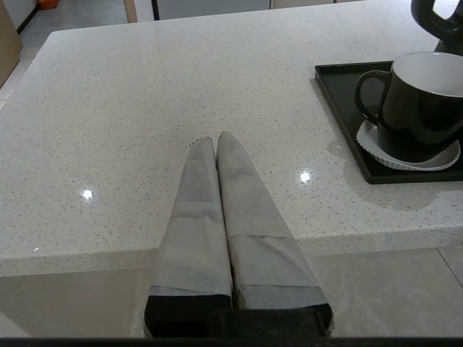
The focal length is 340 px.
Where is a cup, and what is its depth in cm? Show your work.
Pixel: (439, 83)
Opposite edges: (406, 54), (455, 139)
Span in pixels = sqrt((455 - 406)^2 + (139 - 54)^2) = 98 px
True span ≈ 10.4 cm
Distance from the camera = focal length * true span / span in pixels = 340 * 10.4 / 98 = 36.1 cm
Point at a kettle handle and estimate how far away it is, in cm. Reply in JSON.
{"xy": [450, 29], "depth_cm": 39.3}
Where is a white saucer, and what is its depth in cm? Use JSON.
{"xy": [442, 162], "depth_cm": 36.7}
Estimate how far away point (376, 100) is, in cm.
47.4
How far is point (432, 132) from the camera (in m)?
0.343
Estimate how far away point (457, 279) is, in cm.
103.5
